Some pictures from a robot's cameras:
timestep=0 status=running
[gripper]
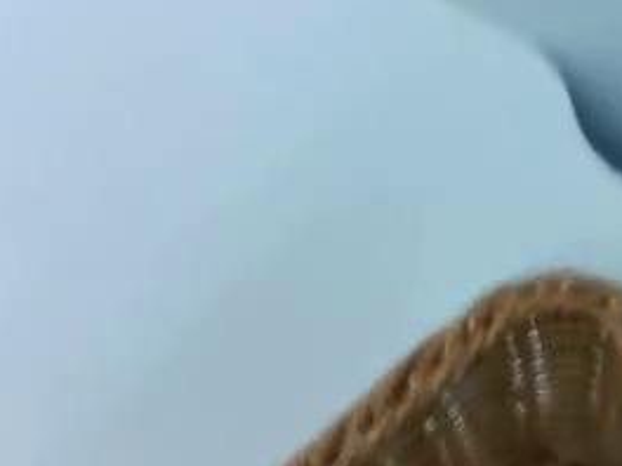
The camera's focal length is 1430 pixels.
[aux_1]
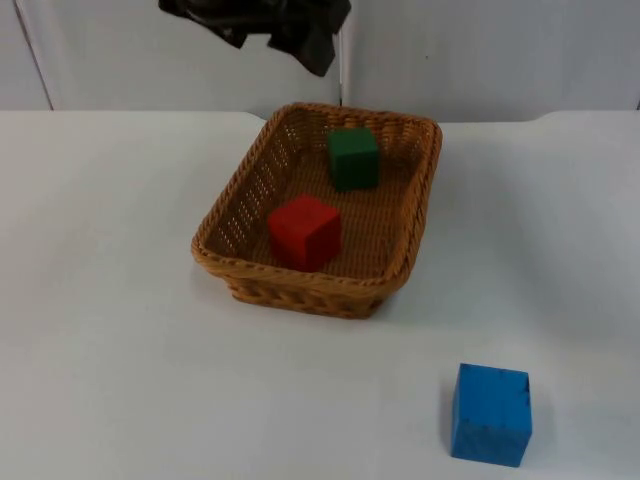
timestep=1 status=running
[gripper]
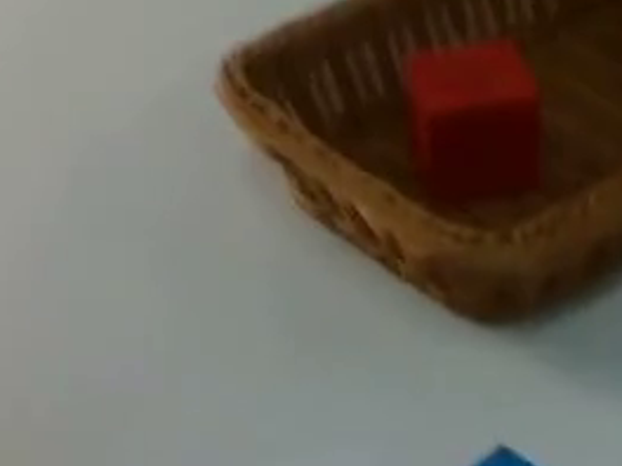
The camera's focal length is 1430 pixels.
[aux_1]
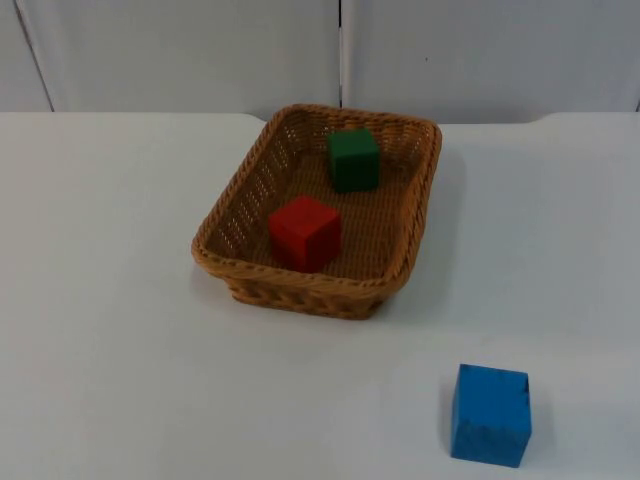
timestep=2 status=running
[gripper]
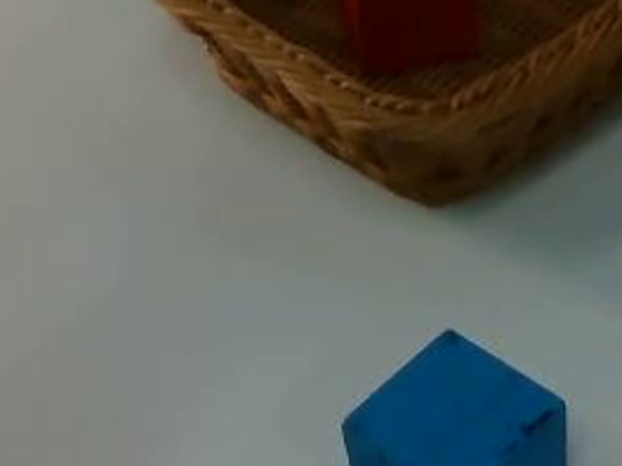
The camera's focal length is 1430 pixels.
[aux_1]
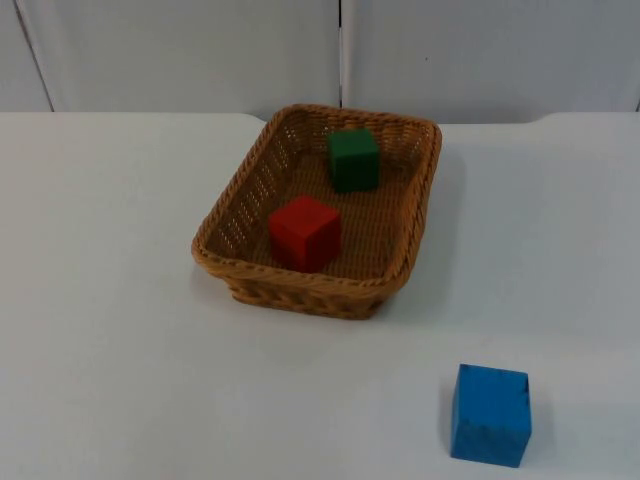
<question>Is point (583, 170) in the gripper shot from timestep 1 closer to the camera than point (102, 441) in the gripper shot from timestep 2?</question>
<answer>No</answer>
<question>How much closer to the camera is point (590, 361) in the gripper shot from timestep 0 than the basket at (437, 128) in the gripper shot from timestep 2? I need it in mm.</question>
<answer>81 millimetres</answer>
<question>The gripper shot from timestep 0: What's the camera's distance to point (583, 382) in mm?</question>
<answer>About 421 millimetres</answer>
